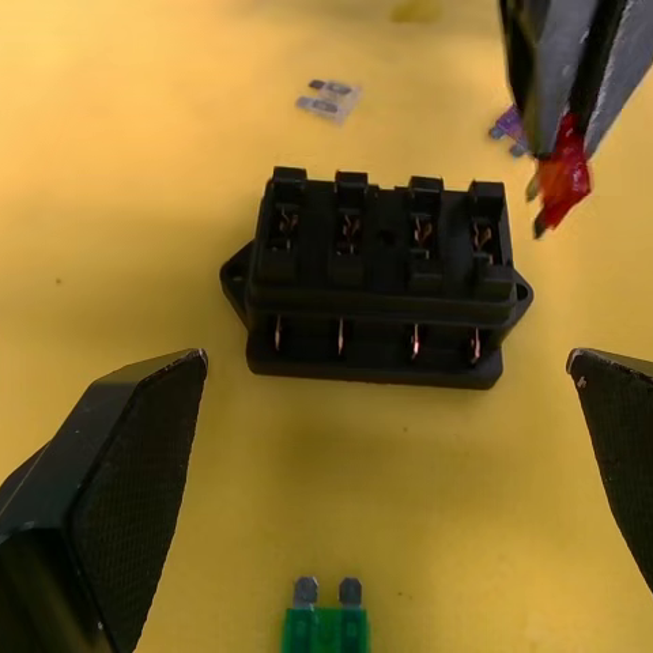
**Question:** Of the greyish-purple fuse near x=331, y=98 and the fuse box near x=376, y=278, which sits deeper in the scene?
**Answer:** The greyish-purple fuse.

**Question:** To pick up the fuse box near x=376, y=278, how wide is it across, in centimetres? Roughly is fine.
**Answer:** Approximately 5 centimetres.

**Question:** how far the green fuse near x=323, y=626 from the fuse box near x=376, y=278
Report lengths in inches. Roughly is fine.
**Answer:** Approximately 3 inches.

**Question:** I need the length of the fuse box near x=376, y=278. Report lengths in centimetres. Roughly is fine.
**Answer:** Approximately 8 centimetres.

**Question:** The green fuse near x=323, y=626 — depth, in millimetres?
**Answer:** Approximately 105 millimetres.

